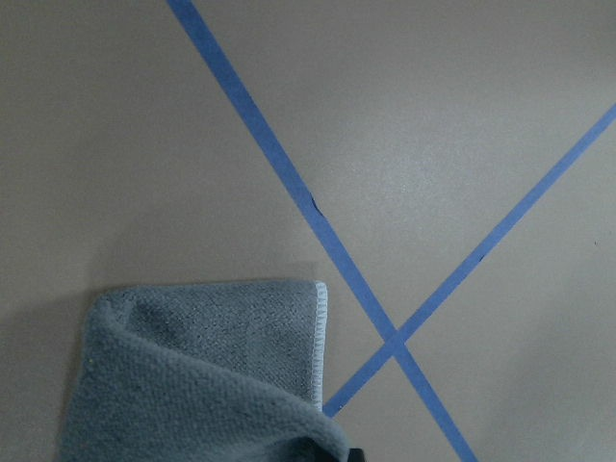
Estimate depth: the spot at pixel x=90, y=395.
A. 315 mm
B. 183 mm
B. 183 mm
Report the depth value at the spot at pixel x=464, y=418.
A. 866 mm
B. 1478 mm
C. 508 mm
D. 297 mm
D. 297 mm
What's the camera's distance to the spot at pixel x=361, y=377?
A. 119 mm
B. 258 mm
B. 258 mm
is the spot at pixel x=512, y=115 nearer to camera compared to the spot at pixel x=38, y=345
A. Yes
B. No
B. No
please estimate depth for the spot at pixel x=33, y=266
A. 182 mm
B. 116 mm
A. 182 mm
